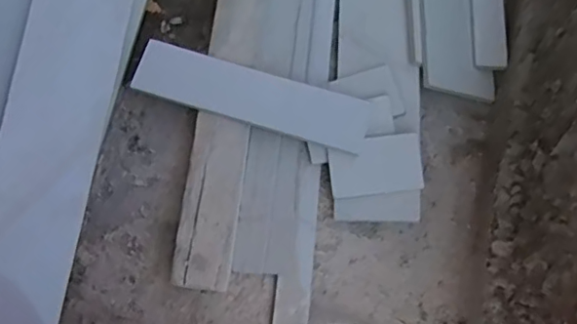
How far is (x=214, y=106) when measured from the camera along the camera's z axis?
0.592 m

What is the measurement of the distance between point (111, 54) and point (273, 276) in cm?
29.2

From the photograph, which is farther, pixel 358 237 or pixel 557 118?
pixel 358 237

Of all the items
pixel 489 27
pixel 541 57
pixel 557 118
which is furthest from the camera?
pixel 489 27

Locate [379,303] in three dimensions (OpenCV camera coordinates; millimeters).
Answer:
(94, 146, 576)

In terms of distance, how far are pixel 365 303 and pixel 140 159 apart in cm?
28.3

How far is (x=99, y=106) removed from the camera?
1.946 feet

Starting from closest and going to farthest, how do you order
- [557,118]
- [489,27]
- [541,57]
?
[557,118]
[541,57]
[489,27]

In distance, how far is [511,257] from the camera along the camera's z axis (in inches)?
20.29

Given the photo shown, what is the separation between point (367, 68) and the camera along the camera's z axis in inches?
24.35

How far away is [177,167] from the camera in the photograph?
1.987 ft

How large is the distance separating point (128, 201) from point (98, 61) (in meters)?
0.151

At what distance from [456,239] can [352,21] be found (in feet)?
0.888

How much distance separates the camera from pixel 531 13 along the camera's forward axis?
596 millimetres

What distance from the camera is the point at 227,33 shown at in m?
0.613

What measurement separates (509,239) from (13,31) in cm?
52.6

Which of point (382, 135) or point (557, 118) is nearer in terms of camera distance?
point (557, 118)

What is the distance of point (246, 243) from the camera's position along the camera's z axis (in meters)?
0.581

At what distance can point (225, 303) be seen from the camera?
0.570m

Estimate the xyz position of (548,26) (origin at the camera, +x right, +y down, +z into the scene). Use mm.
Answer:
(256, -133, 554)

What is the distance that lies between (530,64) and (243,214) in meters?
0.332

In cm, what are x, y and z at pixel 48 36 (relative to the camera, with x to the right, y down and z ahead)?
(-24.5, -12.8, 57.1)

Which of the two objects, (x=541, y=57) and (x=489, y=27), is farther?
(x=489, y=27)
